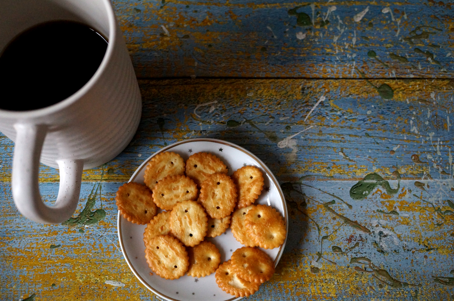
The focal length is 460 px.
Wider than 1 cm? I mean the cracker with holes seen at (188, 222).
Yes

Need to know the nearer one: the cracker with holes seen at (188, 222) or the mug handle.
The mug handle

